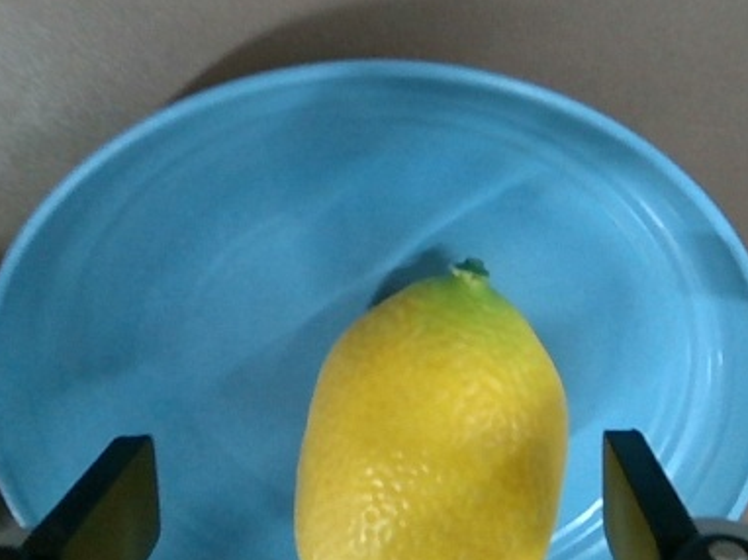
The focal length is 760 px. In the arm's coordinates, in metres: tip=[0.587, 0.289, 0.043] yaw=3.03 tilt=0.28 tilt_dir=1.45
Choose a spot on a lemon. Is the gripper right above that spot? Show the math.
Lemon: pixel (433, 459)
Spot straight below the gripper: (381, 443)
Error right in the image: about 0.011 m
Error up in the image: about -0.001 m
Image right, in the arm's axes = (cos(yaw), sin(yaw)) = (cos(3.03), sin(3.03)) = (-0.994, 0.111)
Image up, in the arm's axes = (-sin(yaw), cos(yaw)) = (-0.111, -0.994)
Move = error right * image right + error up * image up = 0.011 * (-0.994, 0.111) + (-0.001) * (-0.111, -0.994) = (-0.011, 0.002) m
Goal = tip + move = (0.587, 0.289) + (-0.011, 0.002) = (0.576, 0.291) m
Distance to move = sqrt((-0.011)^2 + 0.002^2) = 0.011 m
Lined up (within 0.02 m)? 0.011 < 0.02, so yes
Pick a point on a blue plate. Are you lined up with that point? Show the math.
Blue plate: pixel (210, 261)
Spot straight below the gripper: (381, 443)
Error right in the image: about -0.047 m
Error up in the image: about 0.020 m
Image right, in the arm's axes = (cos(yaw), sin(yaw)) = (cos(3.03), sin(3.03)) = (-0.994, 0.111)
Image up, in the arm's axes = (-sin(yaw), cos(yaw)) = (-0.111, -0.994)
Move = error right * image right + error up * image up = -0.047 * (-0.994, 0.111) + 0.020 * (-0.111, -0.994) = (0.044, -0.025) m
Goal = tip + move = (0.587, 0.289) + (0.044, -0.025) = (0.631, 0.264) m
Distance to move = sqrt(0.044^2 + (-0.025)^2) = 0.051 m
Lined up (within 0.02 m)? 0.051 >= 0.02, so no
